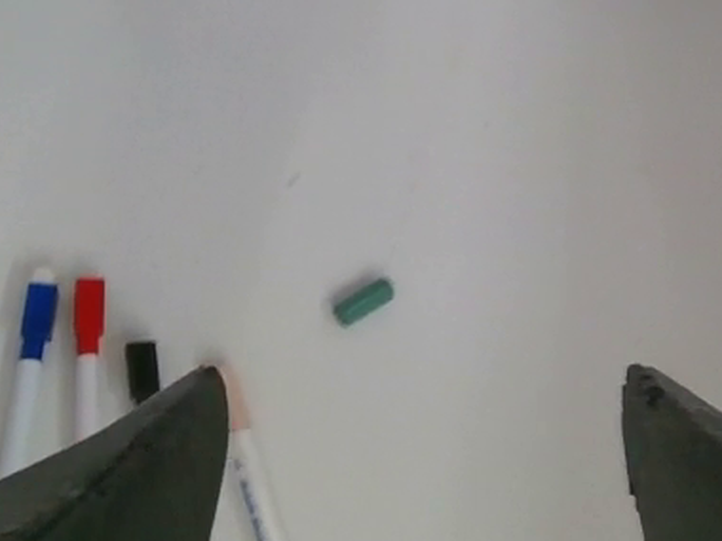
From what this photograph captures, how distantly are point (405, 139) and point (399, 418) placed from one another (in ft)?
0.507

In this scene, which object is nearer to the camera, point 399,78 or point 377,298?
point 377,298

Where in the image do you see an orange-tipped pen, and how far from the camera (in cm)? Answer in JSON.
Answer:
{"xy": [265, 532], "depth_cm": 35.4}

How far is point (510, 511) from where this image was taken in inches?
15.29

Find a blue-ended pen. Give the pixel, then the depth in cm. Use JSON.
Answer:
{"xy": [27, 380], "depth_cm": 34.5}

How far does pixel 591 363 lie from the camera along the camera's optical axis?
430 mm

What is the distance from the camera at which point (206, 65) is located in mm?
432

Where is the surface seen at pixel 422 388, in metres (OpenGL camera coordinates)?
(0.031, -0.058, -0.400)

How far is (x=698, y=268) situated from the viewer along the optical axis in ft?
1.557

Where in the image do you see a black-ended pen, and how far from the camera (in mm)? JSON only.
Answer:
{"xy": [141, 371], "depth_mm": 357}

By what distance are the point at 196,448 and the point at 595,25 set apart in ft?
1.544

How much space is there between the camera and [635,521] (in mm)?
404

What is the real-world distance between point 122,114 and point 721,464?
0.365 metres

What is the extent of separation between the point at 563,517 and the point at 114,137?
0.286 metres

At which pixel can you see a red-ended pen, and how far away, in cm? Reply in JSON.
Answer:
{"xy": [86, 365], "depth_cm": 35.7}

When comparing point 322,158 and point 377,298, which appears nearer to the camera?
point 377,298

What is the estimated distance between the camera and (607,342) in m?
0.438

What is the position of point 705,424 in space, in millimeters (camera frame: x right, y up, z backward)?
(47, -21, -106)

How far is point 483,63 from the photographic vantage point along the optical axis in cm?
48.5

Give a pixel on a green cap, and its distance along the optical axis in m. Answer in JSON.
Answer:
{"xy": [363, 300], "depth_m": 0.400}

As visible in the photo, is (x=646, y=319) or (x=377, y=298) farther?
(x=646, y=319)

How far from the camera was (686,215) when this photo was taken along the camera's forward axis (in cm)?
48.7
